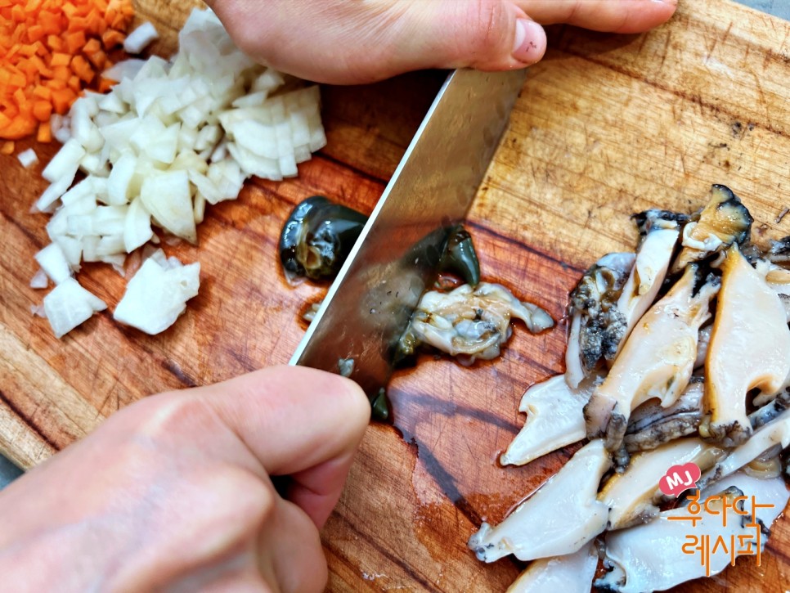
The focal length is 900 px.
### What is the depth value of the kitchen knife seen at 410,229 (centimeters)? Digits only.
37.2

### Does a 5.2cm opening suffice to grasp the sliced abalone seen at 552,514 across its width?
Yep

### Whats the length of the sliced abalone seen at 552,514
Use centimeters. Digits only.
5.9

